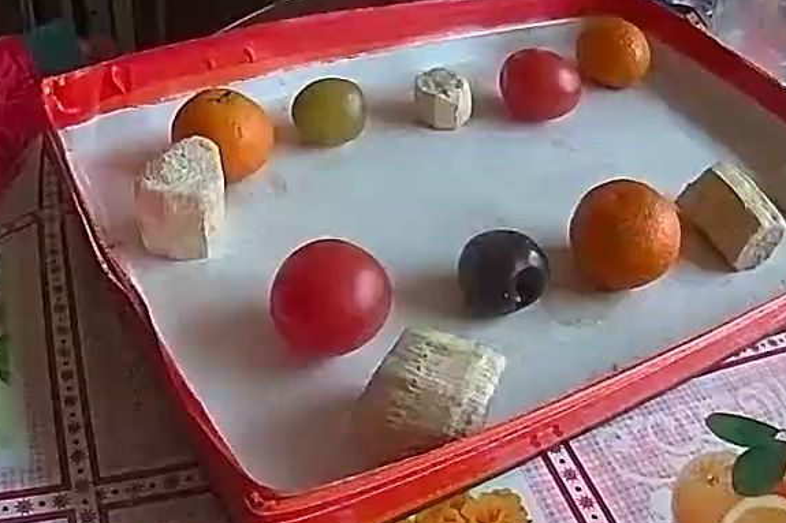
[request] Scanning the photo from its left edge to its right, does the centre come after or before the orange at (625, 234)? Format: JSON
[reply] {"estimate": "before"}
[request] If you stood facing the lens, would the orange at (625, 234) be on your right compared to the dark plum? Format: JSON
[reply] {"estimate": "no"}
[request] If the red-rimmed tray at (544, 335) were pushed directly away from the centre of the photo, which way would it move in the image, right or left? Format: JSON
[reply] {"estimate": "right"}
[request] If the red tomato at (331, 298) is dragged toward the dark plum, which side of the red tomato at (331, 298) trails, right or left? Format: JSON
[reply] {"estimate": "left"}
